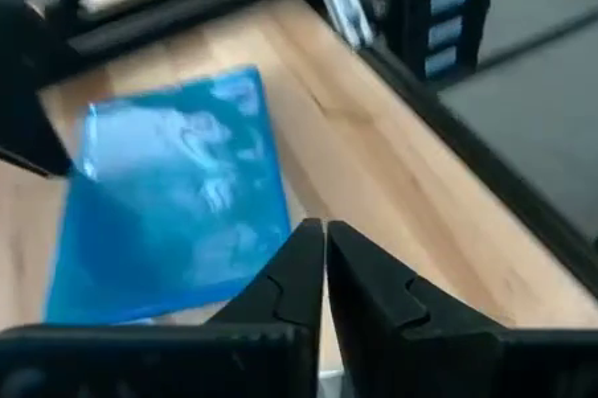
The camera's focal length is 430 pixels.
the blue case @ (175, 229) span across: 13.6 centimeters.
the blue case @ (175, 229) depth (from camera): 24.4 centimeters.
